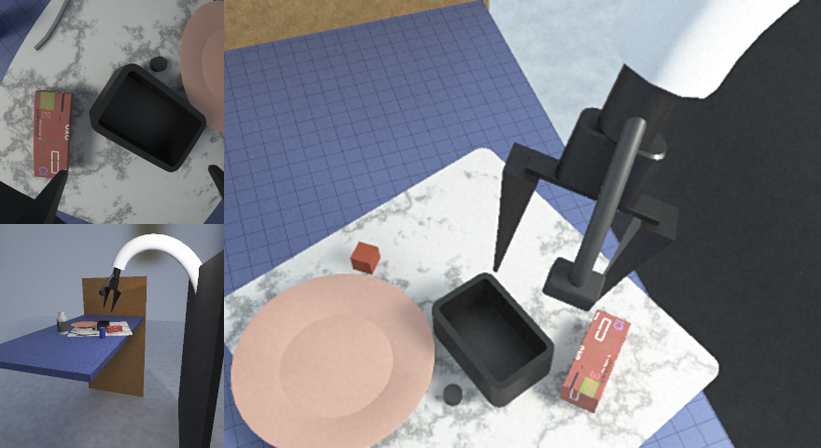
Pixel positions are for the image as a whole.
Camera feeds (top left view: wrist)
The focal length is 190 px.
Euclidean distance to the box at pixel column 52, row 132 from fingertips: 0.107 m
